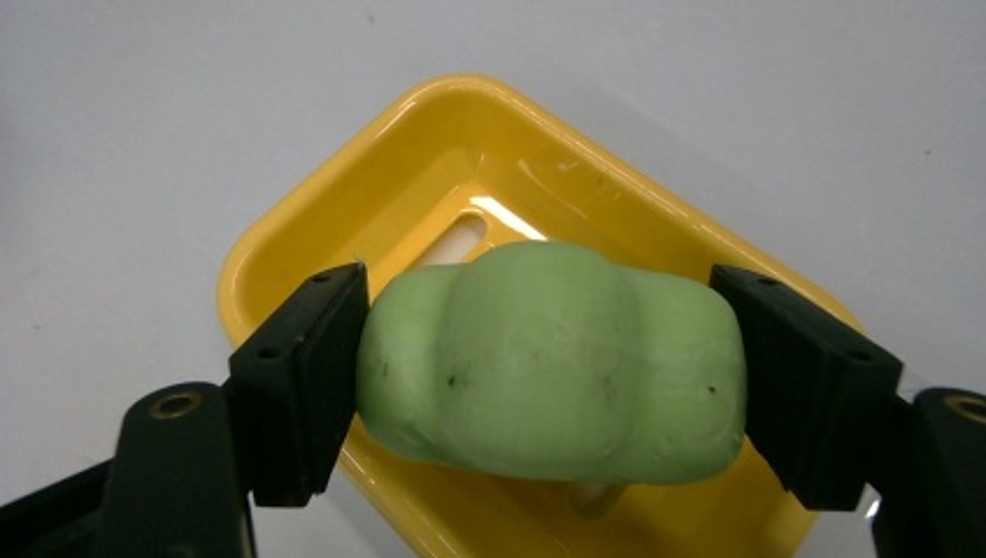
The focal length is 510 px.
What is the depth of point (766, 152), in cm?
16.1
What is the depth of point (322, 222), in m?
0.131
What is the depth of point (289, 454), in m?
0.067
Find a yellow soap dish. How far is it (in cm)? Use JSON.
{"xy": [352, 233], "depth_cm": 14.0}
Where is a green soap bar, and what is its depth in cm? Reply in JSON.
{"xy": [552, 359], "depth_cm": 6.3}
